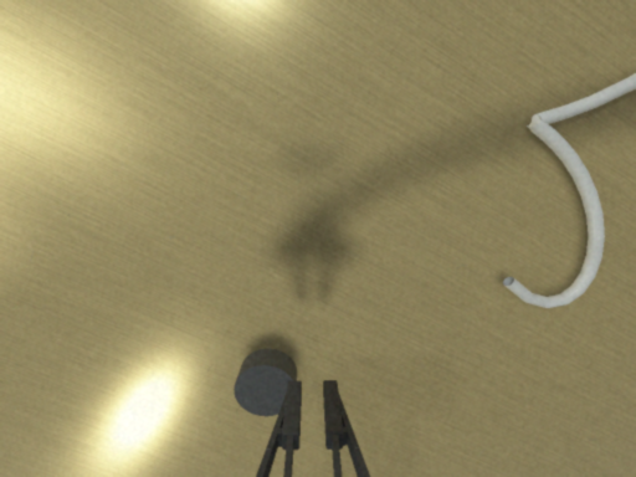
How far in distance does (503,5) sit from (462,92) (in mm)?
41

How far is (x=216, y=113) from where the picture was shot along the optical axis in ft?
0.480

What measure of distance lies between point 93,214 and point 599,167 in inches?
11.11

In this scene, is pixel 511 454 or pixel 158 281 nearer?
pixel 158 281

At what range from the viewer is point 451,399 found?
0.197m

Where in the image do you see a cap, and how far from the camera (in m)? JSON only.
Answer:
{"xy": [263, 381], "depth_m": 0.171}

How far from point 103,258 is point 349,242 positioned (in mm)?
144

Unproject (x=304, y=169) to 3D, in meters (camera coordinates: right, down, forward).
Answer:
(-0.007, -0.038, 0.154)

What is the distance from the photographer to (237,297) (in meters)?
0.174

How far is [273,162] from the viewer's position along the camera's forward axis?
0.153 m

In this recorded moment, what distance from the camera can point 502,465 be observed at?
21.4 centimetres

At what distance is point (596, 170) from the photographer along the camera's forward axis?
157mm

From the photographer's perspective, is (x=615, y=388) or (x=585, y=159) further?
(x=615, y=388)

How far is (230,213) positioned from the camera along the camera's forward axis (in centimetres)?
16.0

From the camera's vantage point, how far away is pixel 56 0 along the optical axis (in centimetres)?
13.2

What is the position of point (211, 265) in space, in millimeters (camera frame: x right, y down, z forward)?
(-63, 16, 168)

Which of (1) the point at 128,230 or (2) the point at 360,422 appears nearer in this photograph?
(1) the point at 128,230

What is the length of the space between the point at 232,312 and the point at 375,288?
0.090 m
